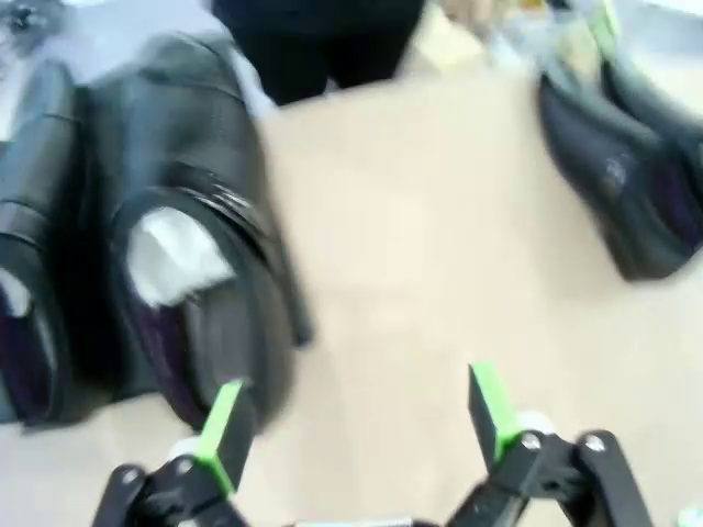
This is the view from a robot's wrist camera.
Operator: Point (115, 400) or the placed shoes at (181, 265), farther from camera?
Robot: I think point (115, 400).
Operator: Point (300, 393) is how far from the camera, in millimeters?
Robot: 321 millimeters.
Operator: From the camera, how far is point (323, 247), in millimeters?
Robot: Somewhere near 345 millimeters.
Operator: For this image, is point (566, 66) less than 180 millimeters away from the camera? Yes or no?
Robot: No
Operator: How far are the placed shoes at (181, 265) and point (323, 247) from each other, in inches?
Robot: 7.1 inches or so.
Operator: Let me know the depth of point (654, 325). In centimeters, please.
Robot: Roughly 33.3 centimeters.
